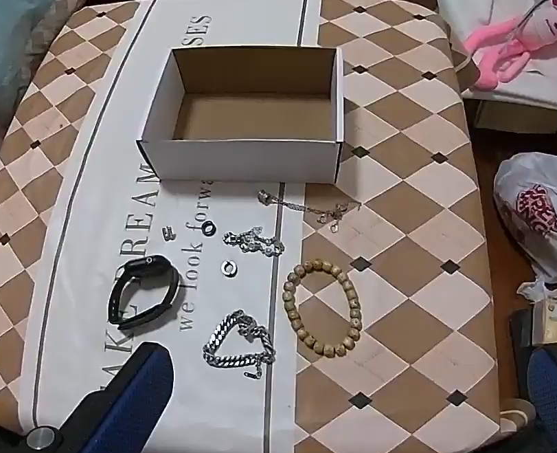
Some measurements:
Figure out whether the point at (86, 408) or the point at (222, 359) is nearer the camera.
point at (86, 408)
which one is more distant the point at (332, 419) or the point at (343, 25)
point at (343, 25)
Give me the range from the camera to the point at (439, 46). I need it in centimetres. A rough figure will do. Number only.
49
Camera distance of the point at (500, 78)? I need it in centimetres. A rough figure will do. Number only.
77
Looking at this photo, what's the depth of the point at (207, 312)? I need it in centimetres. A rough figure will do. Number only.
37
